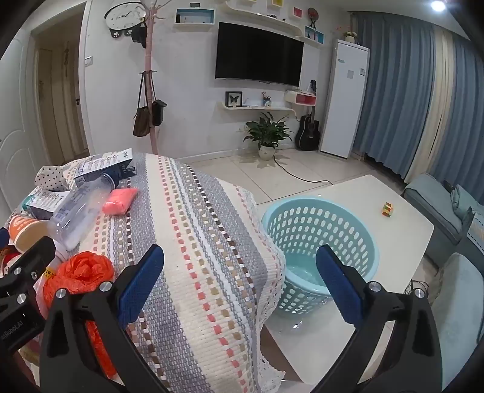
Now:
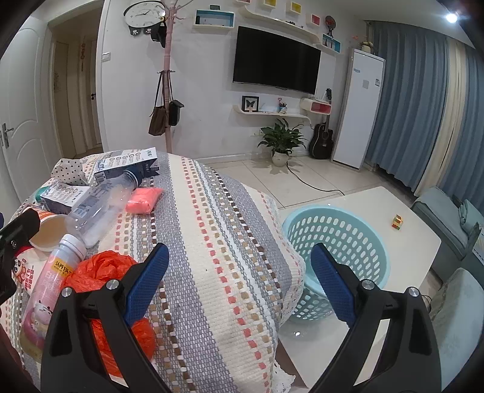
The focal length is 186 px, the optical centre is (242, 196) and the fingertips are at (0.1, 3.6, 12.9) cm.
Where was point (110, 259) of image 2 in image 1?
[86, 259]
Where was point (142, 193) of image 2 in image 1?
[118, 194]
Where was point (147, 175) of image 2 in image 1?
[124, 176]
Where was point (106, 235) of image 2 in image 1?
[86, 238]
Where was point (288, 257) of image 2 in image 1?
[264, 251]
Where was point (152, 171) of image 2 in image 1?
[128, 172]
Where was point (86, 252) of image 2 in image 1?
[68, 255]
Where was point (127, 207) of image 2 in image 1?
[104, 209]
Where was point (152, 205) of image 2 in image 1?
[127, 205]
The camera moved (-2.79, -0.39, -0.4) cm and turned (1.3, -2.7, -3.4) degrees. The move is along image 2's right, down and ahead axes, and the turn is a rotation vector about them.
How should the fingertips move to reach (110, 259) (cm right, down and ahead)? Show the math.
In image 1: (86, 259)
Lens distortion: too large to triangulate
Depth by eye: about 14.4 cm
Right of the camera: about -13.1 cm
Down from the camera: about 6.3 cm
Offset = (right, down, depth) - fingertips = (-13.1, 6.3, 14.4) - (0.1, 3.6, 12.9) = (-13.2, 2.7, 1.5) cm
Between the fingers? no
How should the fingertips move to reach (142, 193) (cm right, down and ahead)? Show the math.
In image 1: (118, 194)
Lens distortion: too large to triangulate
Depth by eye: about 24.8 cm
Right of the camera: about -14.8 cm
Down from the camera: about -0.4 cm
Offset = (right, down, depth) - fingertips = (-14.8, -0.4, 24.8) - (0.1, 3.6, 12.9) = (-14.9, -4.0, 11.9) cm
Between the fingers? no
